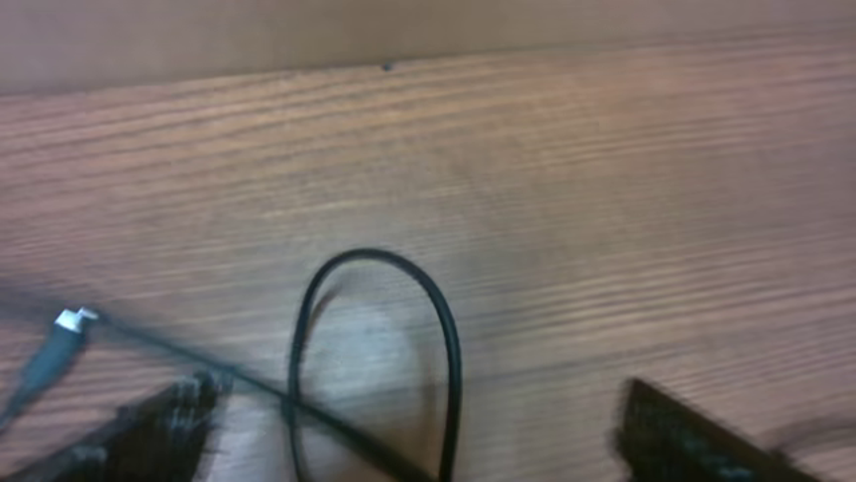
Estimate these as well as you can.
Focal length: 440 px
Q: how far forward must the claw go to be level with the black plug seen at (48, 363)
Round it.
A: 6 centimetres.
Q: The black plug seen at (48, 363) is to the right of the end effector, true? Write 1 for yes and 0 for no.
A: 0
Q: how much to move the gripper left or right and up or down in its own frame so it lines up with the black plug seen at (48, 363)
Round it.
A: 15 centimetres to the left; 4 centimetres down.
